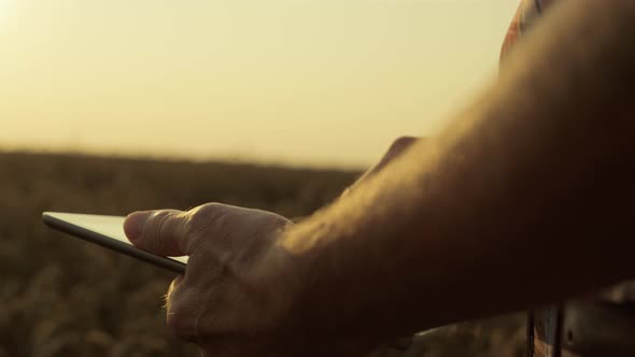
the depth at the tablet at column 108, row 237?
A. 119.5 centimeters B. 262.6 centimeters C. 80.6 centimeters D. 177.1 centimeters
C
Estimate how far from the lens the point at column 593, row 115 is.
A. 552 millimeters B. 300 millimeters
A
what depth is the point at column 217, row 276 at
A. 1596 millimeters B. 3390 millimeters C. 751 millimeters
C
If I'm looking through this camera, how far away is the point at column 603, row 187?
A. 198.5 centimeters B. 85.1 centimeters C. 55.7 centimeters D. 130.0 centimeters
C
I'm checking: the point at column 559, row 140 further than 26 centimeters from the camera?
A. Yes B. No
A
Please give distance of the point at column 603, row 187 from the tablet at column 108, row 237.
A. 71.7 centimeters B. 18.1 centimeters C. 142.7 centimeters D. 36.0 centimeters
D
